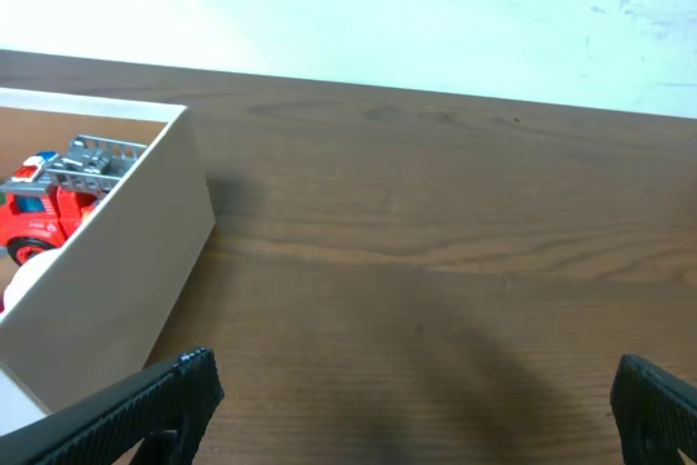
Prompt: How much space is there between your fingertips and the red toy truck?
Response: ~10.6 inches

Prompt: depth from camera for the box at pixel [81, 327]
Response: ~7.4 inches

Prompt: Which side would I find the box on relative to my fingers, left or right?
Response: left

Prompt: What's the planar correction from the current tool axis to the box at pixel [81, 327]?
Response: 5.8 inches to the left, 1.8 inches down

